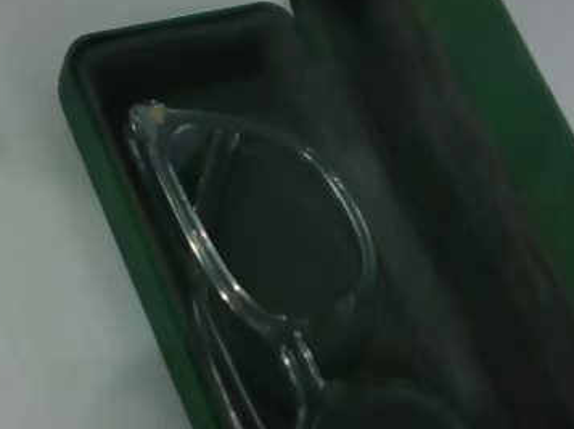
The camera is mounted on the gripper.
<question>How far from the camera would you say the spot at (x=110, y=52) is?</question>
<answer>The distance between the lens and the spot at (x=110, y=52) is 236mm.</answer>
<question>Tell me the distance from the viewpoint to the spot at (x=254, y=290).</question>
<answer>The camera sees the spot at (x=254, y=290) at a depth of 227mm.</answer>
<question>Estimate the true distance between the spot at (x=32, y=148) and the spot at (x=184, y=39).</question>
<answer>The straight-line distance between the spot at (x=32, y=148) and the spot at (x=184, y=39) is 47mm.</answer>
